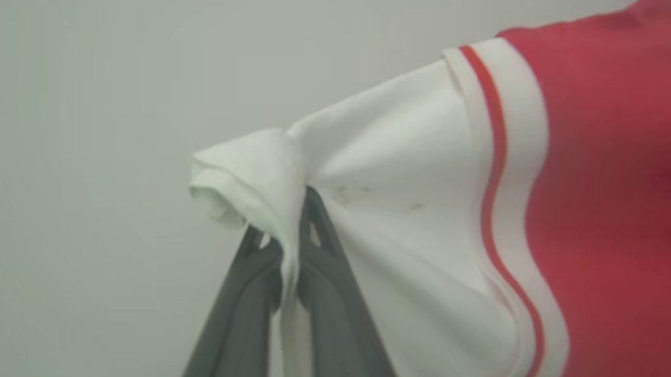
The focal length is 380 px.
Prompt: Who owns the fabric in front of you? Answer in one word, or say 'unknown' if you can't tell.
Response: Unknown

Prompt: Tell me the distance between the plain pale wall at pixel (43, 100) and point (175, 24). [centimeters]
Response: 14.6 cm.

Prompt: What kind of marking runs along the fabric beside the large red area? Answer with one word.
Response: Stripe

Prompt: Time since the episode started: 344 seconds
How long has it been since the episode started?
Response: 344 seconds

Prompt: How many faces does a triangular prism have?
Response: Five faces

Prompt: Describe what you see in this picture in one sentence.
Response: A dark gripper is pinching a piece of white and red fabric in front of a plain pale background.

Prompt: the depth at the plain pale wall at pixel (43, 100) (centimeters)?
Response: 32.9 cm.

